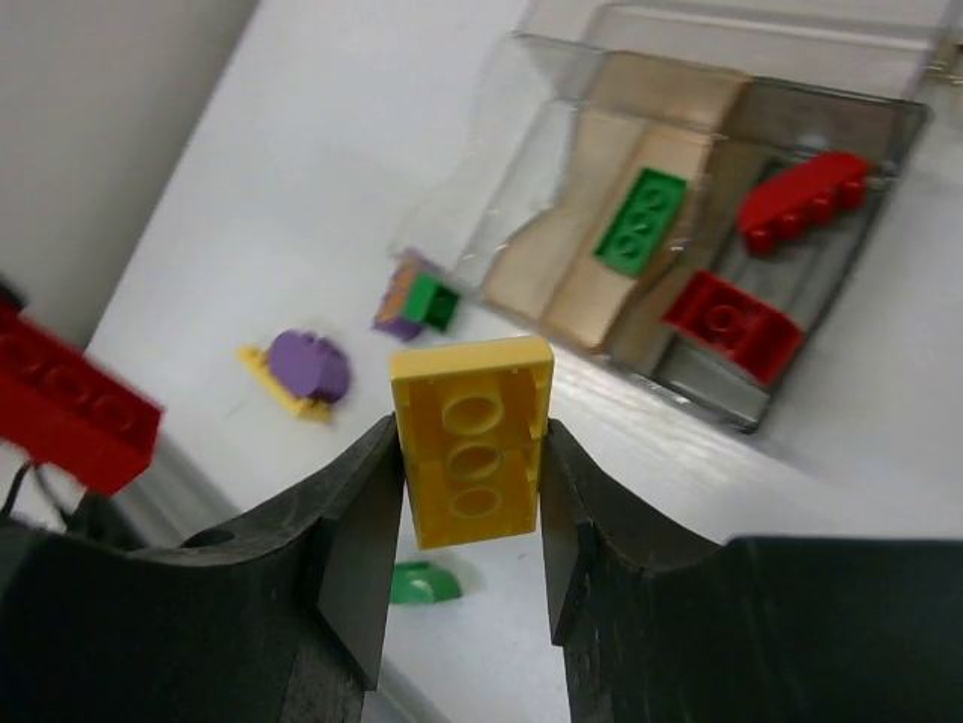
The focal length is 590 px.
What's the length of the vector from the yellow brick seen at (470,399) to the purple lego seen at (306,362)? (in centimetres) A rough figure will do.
Somewhere around 34 centimetres.
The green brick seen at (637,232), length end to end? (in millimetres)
I'd put the green brick seen at (637,232) at 66 millimetres.
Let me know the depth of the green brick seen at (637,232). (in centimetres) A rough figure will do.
Its depth is about 35 centimetres.
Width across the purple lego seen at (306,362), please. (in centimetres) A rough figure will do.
6 centimetres
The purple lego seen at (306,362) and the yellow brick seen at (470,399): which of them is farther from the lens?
That's the purple lego.
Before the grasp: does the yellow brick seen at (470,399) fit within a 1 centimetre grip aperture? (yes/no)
no
